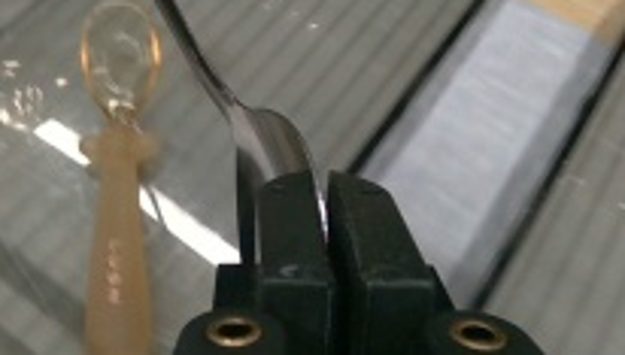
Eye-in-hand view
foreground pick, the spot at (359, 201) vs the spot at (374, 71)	The spot at (359, 201).
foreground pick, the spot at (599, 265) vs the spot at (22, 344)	The spot at (22, 344).
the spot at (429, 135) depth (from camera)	249 mm.
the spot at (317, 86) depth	251 mm.
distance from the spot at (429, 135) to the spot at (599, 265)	73 mm.
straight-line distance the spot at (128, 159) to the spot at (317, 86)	76 mm.
